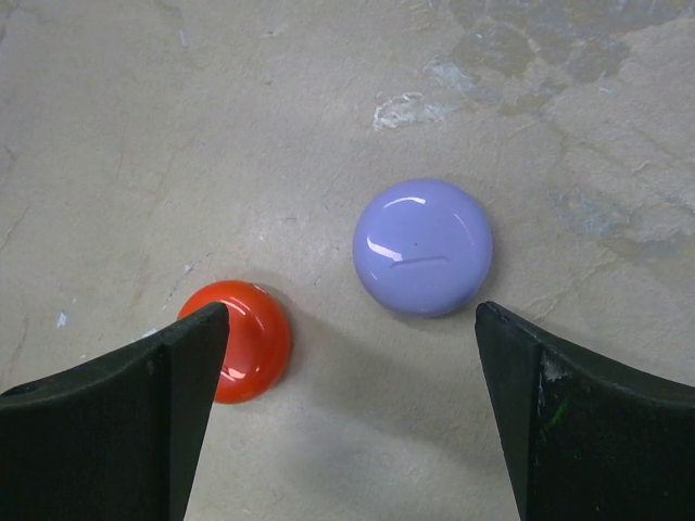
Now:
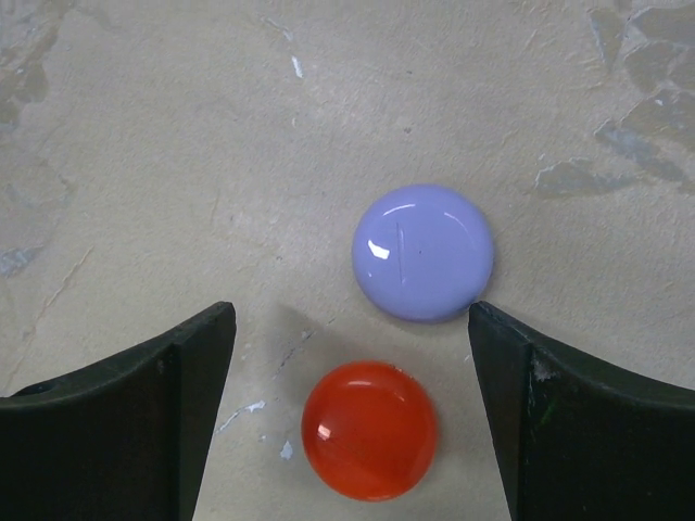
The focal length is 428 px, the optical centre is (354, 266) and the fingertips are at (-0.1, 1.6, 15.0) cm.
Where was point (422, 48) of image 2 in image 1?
[281, 10]
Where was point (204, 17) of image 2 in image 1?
[113, 4]
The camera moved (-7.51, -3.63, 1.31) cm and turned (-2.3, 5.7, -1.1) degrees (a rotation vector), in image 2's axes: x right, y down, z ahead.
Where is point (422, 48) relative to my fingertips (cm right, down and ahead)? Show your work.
In image 1: (281, 10)
Lens distortion: small
Without the rotation = (281, 10) rotated by (2.3, -5.7, 1.1) degrees = (239, -22)
Disparity in x = 239 − 422 = -183 px
Pixels from centre = 239 − 354 = -115 px
Depth = (focal length × move right − pixels from centre × move ahead) / disparity = (428 × (-7.51) − (-115) × 1.31) / (-183) = (-3214.28 − (-150.65)) / (-183) = -3063.63 / (-183) = 16.7 cm
Right of the camera = (x − centre x) × depth / focal length = (422 − 354) × 16.7 / 428 = 2.7 cm
Down from the camera = (y − centre y) × depth / focal length = (48 − 266) × 16.7 / 428 = -8.5 cm
From the fingertips = (right, down, depth) − fingertips = (2.7, -8.5, 16.7) − (-0.1, 1.6, 15.0) = (2.8, -10.1, 1.7) cm
Would closing now pinch that exact spot? no
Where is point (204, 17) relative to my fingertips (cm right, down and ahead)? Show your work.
In image 1: (113, 4)
Lens distortion: small
Without the rotation = (113, 4) rotated by (2.3, -5.7, 1.1) degrees = (51, -44)
Disparity in x = 51 − 204 = -153 px
Pixels from centre = 51 − 354 = -303 px
Depth = (focal length × move right − pixels from centre × move ahead) / disparity = (428 × (-7.51) − (-303) × 1.31) / (-153) = (-3214.28 − (-396.93)) / (-153) = -2817.35 / (-153) = 18.4 cm
Right of the camera = (x − centre x) × depth / focal length = (204 − 354) × 18.4 / 428 = -6.4 cm
Down from the camera = (y − centre y) × depth / focal length = (17 − 266) × 18.4 / 428 = -10.7 cm
From the fingertips = (right, down, depth) − fingertips = (-6.4, -10.7, 18.4) − (-0.1, 1.6, 15.0) = (-6.3, -12.3, 3.4) cm
Would closing now pinch that exact spot? no
